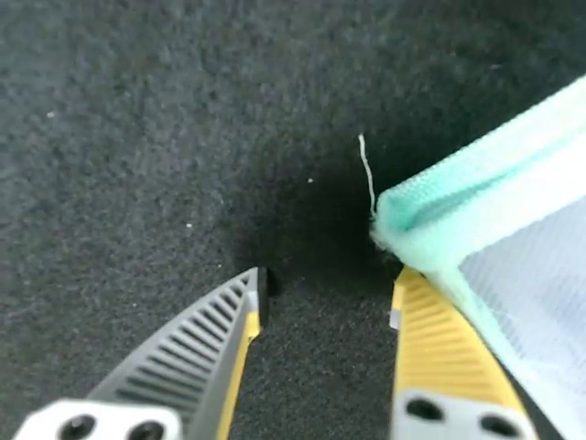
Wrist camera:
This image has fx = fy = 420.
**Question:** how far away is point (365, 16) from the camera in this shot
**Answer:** ~3.3 in

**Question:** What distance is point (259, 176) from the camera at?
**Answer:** ~3.8 in

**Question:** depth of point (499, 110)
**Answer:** ~3.6 in

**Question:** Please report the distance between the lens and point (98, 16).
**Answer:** ~3.2 in

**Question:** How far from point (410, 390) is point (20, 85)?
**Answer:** ~3.9 in

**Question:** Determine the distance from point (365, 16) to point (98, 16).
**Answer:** ~2.0 in

